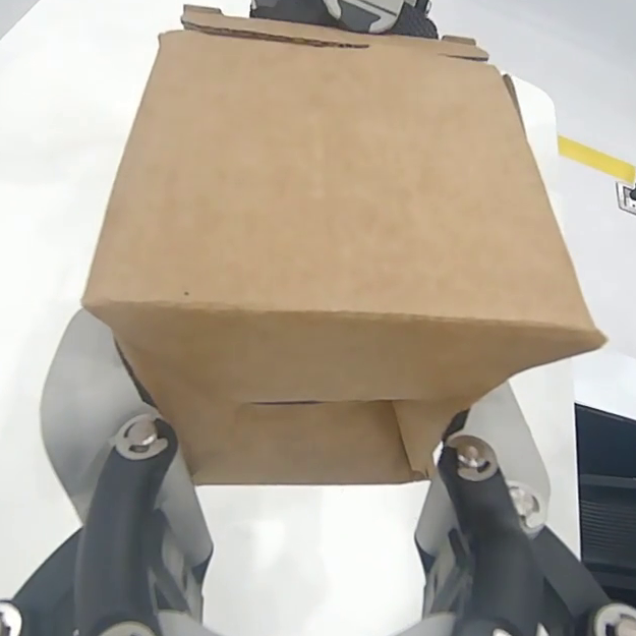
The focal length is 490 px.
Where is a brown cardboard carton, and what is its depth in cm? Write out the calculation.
Position in the image: (333, 251)
Edges: (100, 234), (579, 290)
Apparent span = √((579 − 100)² + (290 − 234)²) = 482 px
Physical span ≈ 7.4 cm
Distance = focal length × physical span / apparent span = 490 × 7.4 / 482 = 7.5 cm
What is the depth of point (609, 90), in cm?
183.7
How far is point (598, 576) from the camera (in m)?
0.665
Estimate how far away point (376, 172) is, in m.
0.087
